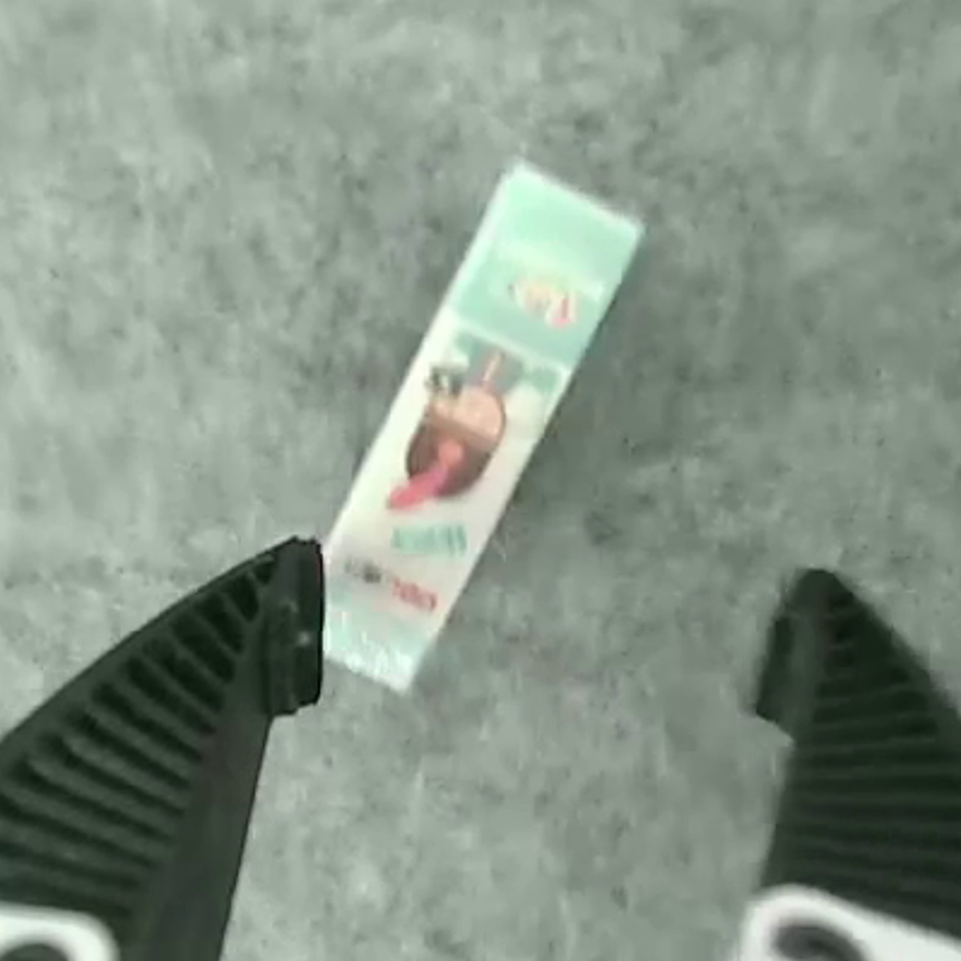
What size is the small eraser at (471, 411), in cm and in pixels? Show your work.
Actual size ≈ 6.8 cm
Opposite edges: (344, 666), (580, 194)
Size in the image = sqrt((580 - 344)^2 + (666 - 194)^2) = 528 px
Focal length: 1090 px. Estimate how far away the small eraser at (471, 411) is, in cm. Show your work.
Distance = focal length * actual size / size in the image = 1090 * 6.8 / 528 = 14.0 cm
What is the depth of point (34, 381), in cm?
14.0
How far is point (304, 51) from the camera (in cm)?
13.1
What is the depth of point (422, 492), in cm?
13.7
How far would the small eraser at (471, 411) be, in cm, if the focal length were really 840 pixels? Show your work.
Distance = focal length * actual size / size in the image = 840 * 6.8 / 528 = 10.8 cm
